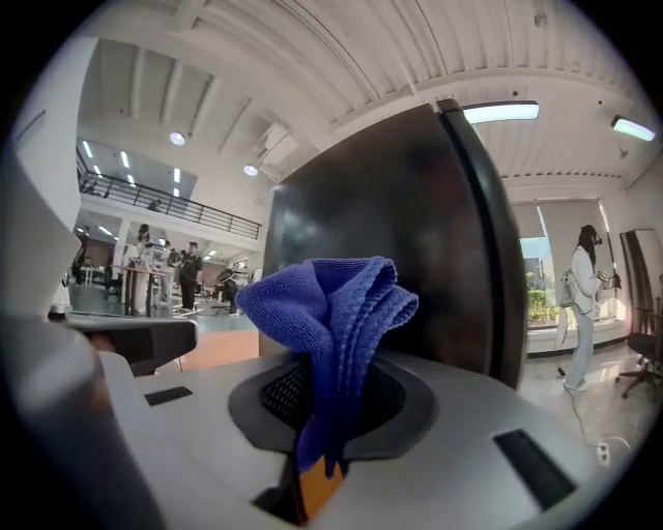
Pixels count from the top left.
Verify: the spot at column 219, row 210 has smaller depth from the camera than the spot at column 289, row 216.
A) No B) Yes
A)
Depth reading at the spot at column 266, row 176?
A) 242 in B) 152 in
A)
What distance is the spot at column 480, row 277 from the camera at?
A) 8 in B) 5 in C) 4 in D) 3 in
C)
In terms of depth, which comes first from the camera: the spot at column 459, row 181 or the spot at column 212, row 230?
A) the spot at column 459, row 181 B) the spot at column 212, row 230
A)
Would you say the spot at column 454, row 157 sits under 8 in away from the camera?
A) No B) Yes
B)
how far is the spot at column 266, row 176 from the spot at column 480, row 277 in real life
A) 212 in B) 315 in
B)
